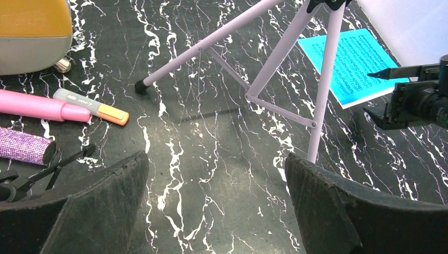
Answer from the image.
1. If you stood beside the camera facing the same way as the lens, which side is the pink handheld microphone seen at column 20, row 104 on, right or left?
left
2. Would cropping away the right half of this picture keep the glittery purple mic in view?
yes
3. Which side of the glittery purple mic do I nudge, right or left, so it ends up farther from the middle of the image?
right
